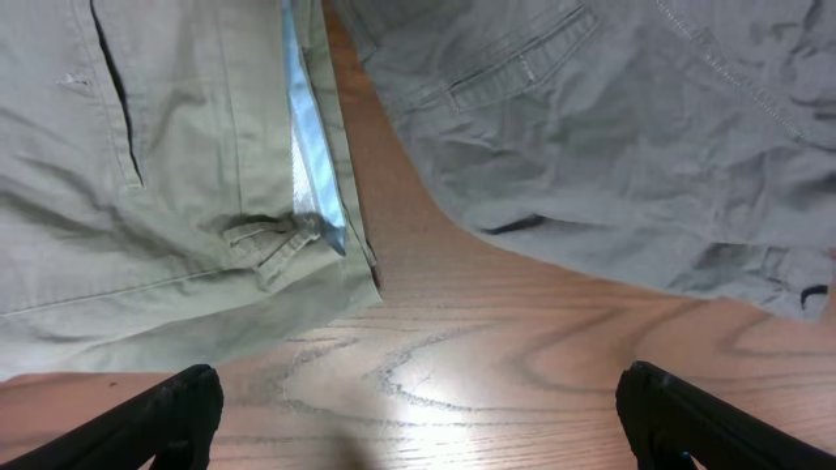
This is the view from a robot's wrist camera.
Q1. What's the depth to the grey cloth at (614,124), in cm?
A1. 34.2

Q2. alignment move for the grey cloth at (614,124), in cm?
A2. 15.7 right, then 0.2 up

